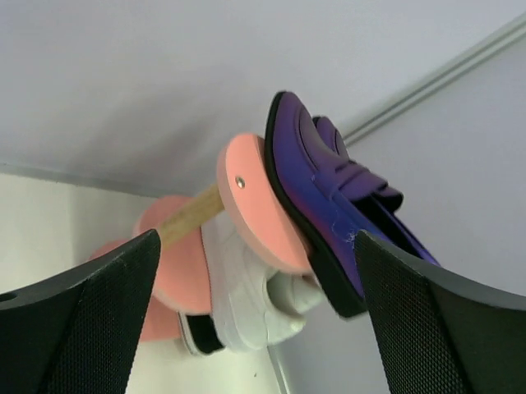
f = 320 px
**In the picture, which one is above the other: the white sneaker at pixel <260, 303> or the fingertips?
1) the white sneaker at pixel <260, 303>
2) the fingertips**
2

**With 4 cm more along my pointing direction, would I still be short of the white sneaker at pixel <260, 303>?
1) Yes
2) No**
1

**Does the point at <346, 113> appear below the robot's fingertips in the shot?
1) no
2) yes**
1

